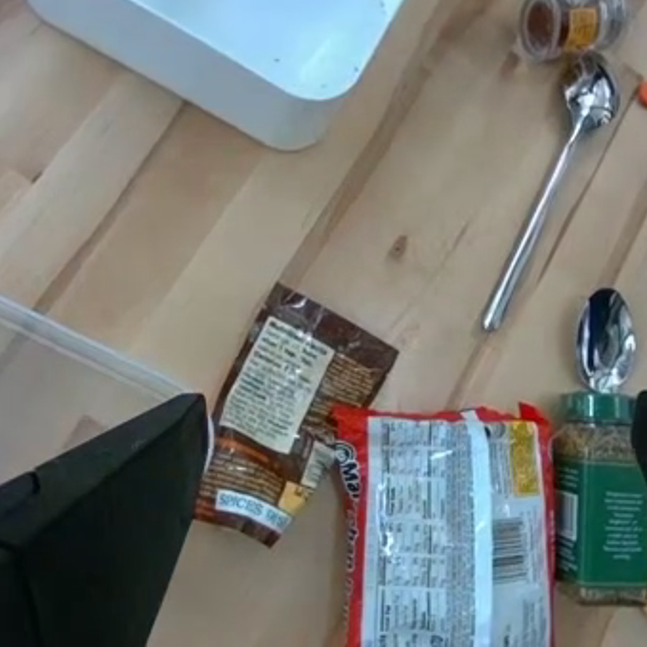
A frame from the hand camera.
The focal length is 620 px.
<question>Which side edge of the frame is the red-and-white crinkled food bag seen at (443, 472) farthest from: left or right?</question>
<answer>left</answer>
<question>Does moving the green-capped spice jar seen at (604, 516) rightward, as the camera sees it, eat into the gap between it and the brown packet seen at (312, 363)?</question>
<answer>no</answer>
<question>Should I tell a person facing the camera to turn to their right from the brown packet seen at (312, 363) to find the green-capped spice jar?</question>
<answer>no</answer>
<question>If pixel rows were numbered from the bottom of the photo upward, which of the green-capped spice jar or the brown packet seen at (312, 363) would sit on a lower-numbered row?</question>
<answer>the green-capped spice jar</answer>
